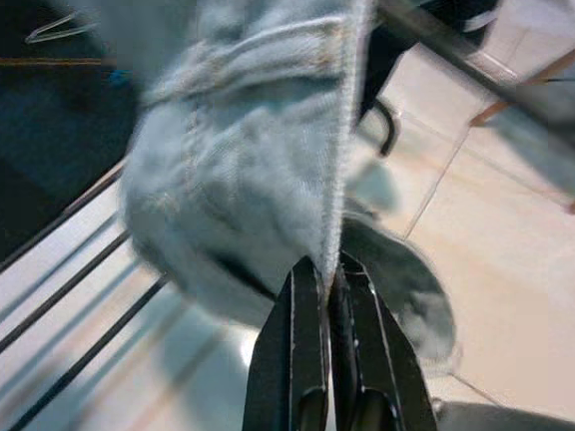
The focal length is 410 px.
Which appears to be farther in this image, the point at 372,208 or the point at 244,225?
the point at 372,208

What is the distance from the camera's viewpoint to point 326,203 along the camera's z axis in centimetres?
9.4

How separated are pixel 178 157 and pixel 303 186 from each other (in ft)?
0.225

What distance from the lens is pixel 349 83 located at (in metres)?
0.095

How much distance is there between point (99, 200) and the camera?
0.874 metres

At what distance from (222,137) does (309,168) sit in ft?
0.145

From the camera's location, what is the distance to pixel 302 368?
68mm

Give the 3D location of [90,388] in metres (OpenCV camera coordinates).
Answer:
(-0.343, 0.302, 0.715)

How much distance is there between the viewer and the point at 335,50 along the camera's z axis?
0.097 m

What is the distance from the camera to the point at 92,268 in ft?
2.646

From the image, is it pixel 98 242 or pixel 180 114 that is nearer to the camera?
pixel 180 114

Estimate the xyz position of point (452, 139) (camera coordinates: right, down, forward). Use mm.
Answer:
(453, -210, 1101)

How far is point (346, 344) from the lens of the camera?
0.076m

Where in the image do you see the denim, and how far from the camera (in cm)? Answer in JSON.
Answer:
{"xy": [243, 174], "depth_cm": 12.0}

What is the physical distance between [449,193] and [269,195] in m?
0.986

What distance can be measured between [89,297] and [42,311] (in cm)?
7.9

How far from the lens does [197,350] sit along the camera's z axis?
2.520ft

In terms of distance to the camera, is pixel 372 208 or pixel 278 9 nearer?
pixel 278 9
